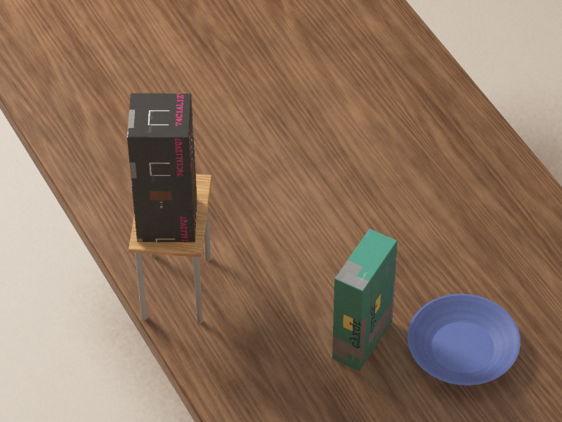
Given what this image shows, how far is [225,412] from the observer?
256.1 centimetres

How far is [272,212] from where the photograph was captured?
277.2 centimetres

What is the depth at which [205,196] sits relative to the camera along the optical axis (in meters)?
2.580

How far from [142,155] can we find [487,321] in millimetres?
541

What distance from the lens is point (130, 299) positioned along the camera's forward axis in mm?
2677

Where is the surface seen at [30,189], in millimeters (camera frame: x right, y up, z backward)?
(-453, 39, -3621)

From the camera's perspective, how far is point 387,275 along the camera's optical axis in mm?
2540

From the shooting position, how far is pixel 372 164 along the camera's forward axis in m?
2.826

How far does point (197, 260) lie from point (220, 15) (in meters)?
0.589

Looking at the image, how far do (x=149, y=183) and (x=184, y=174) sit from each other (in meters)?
0.046

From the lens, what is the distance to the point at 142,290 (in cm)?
260.5

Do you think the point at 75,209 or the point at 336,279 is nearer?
the point at 336,279

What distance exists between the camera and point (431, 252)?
8.943 feet

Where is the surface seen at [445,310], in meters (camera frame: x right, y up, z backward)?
(0.218, -0.131, -2.646)

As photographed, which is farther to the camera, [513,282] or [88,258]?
[88,258]

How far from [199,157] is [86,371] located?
2.189 ft

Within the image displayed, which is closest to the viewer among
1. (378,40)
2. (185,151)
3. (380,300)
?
(185,151)
